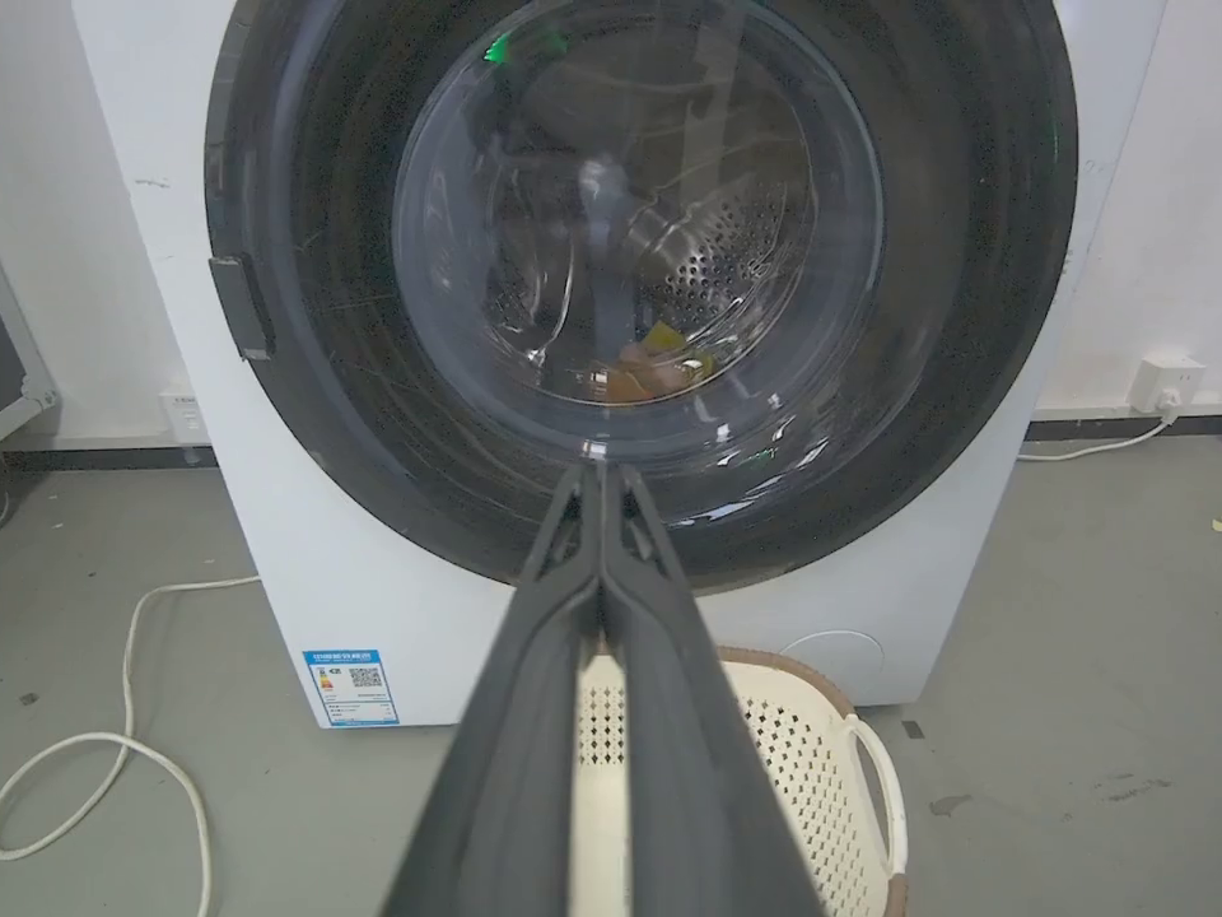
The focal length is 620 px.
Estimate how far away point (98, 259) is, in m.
0.901
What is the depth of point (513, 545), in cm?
44.8
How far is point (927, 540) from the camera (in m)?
0.515
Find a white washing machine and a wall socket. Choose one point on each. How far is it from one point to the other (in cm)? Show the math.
White washing machine: at (667, 233), depth ≈ 41.9 cm
Wall socket: at (1165, 373), depth ≈ 102.3 cm
Offset in the image plane ≈ 90.7 cm
Depth offset = 102.3 - 41.9 = 60.4 cm
Straight-line distance = √(offset in the image plane² + depth offset²) = √(90.7² + 60.4²) = 109.0 cm
